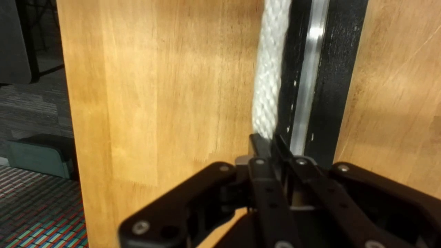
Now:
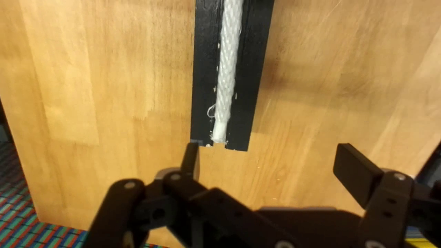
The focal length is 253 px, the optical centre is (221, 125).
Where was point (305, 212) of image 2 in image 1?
on the gripper
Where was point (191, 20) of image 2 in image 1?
hidden
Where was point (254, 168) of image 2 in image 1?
hidden
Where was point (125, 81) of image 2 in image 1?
[189, 122]
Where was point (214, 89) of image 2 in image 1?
[287, 128]
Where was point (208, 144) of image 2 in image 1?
hidden
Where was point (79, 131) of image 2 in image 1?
[139, 171]
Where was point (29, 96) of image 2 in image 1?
[100, 136]
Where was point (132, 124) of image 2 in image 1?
[192, 167]
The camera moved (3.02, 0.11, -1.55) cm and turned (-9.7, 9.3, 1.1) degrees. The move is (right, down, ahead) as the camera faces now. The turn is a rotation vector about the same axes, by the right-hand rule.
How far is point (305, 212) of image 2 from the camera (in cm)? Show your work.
Same point in image 1: it moves with the camera, so can't triangulate
Estimated depth ~ 9.5 cm
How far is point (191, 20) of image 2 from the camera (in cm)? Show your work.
Same point in image 1: hidden, so can't triangulate
Estimated depth ~ 28.3 cm
